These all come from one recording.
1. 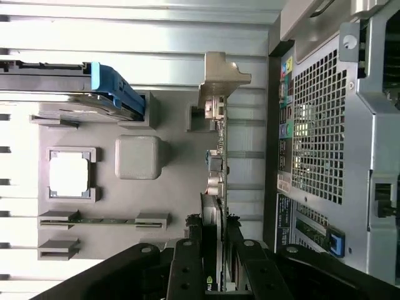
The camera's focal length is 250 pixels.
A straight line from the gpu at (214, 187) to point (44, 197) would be 24.3 centimetres long.
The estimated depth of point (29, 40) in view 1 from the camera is 30.2 centimetres.
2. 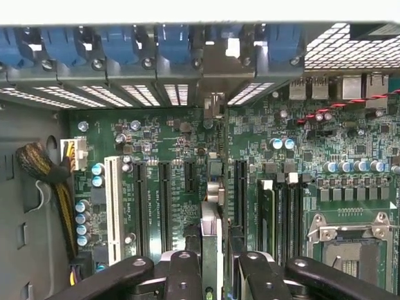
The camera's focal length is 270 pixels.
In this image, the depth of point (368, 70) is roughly 18.9 centimetres.
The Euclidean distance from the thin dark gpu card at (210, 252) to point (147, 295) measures 4.3 centimetres.
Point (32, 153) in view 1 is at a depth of 30.3 centimetres.
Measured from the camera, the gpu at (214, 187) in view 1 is 15.8 centimetres away.
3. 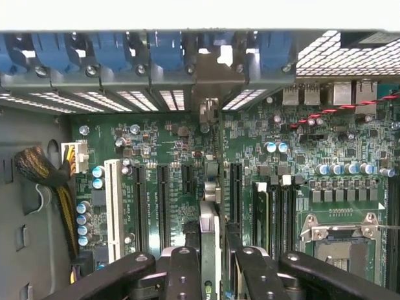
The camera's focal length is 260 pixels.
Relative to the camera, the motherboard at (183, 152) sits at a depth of 21.7 centimetres.
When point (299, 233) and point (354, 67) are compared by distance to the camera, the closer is point (354, 67).
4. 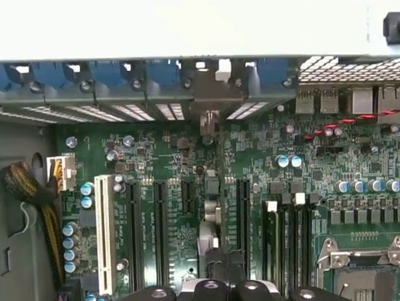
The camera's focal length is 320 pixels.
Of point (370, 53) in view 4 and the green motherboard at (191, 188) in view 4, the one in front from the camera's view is point (370, 53) in view 4.
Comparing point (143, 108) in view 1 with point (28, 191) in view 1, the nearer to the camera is point (143, 108) in view 1.
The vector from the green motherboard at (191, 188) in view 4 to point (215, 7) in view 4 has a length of 15.8 centimetres.
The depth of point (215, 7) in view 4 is 9.0 centimetres.
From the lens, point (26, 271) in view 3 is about 16.1 centimetres away.
